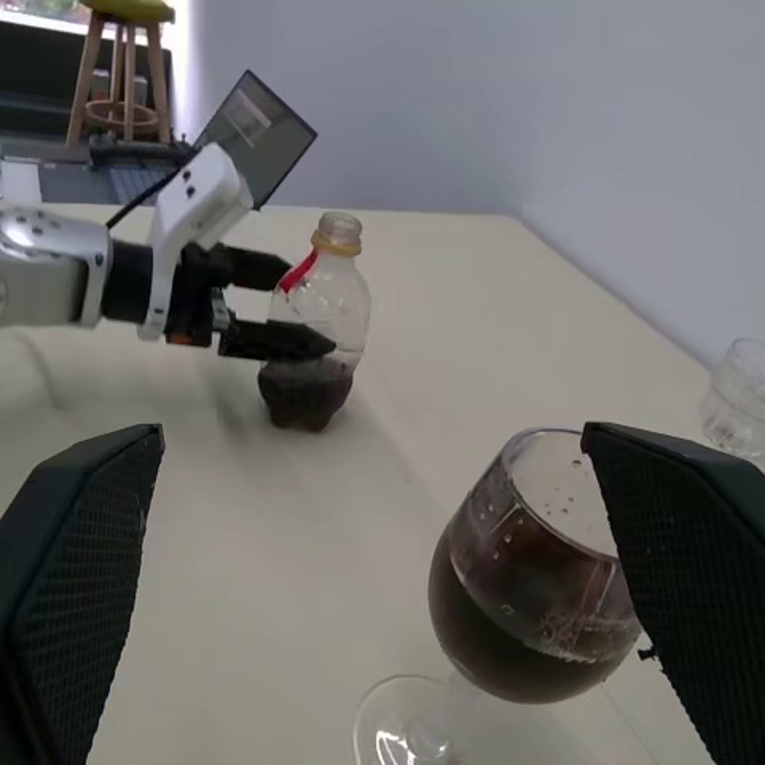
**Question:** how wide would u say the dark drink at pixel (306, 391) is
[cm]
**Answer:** About 5.8 cm.

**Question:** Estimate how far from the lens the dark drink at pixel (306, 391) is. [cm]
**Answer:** About 41.9 cm.

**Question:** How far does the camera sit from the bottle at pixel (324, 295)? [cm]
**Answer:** About 39.3 cm.

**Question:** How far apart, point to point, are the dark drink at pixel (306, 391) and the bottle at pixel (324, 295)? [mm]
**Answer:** About 66 mm.

